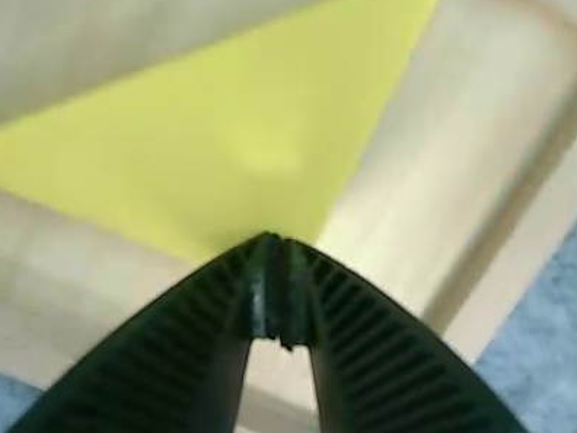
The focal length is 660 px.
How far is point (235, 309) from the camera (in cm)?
9.9
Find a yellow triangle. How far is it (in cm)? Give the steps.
Position in the image: (222, 131)
Endpoints: (192, 52), (260, 230)
Apparent size = √((260 - 192)² + (230 - 52)²) = 191 px
Real size ≈ 3.5 cm
Depth = focal length · real size / apparent size = 660 · 3.5 / 191 = 12.1 cm
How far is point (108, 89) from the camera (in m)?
0.11
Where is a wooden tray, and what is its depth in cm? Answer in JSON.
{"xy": [563, 146], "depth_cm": 12.0}
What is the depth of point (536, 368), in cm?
14.2
